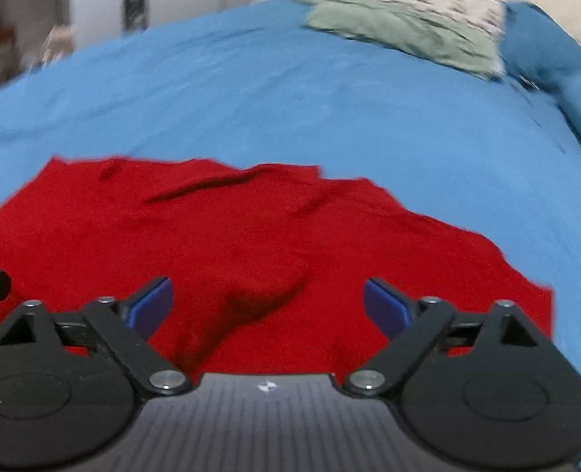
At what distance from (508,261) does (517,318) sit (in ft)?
0.83

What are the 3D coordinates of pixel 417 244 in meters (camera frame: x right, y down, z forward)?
(0.112, 0.009, 0.282)

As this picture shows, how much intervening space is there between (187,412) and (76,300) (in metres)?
0.19

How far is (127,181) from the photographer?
11.78 inches

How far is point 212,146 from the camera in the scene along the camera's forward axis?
14.46 inches

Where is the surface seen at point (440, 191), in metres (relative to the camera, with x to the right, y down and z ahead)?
(0.173, -0.048, 0.359)

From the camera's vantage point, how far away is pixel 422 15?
0.91 meters

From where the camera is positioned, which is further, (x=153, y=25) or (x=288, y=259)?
(x=153, y=25)

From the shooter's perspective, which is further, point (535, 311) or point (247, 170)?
point (247, 170)

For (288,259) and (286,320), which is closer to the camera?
(286,320)

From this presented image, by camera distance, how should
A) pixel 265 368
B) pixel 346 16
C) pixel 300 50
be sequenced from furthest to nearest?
pixel 346 16 → pixel 300 50 → pixel 265 368

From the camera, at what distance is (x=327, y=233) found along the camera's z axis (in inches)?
11.06

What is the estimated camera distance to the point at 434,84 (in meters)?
0.69

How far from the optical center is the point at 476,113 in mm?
590

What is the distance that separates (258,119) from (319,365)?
13.46 inches

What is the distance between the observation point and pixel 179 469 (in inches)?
1.50

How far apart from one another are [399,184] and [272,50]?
53.3cm

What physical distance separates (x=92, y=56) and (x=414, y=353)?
29.61 inches

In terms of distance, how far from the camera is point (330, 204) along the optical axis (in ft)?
1.01

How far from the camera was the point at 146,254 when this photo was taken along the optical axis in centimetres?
23.7

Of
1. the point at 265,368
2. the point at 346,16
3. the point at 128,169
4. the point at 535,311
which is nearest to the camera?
the point at 265,368

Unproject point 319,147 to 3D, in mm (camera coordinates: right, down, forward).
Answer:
(35, -107, 397)

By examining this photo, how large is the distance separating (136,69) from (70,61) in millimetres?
168
